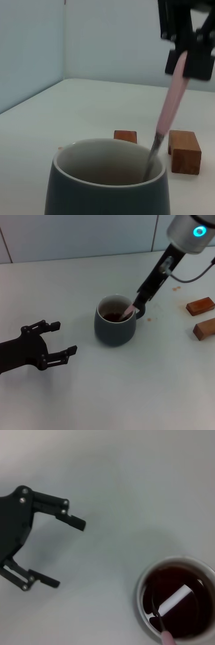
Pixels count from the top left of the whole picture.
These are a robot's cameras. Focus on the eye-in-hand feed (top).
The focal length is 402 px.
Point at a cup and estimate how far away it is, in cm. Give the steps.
Location: (106, 208)
Edges: (45, 199), (169, 199)
Apparent size = 169 - 45 = 124 px
Real size ≈ 8.1 cm
Depth = focal length * real size / apparent size = 402 * 8.1 / 124 = 26.3 cm
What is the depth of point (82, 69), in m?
0.868
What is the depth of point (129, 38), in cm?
81.1
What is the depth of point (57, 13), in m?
0.806
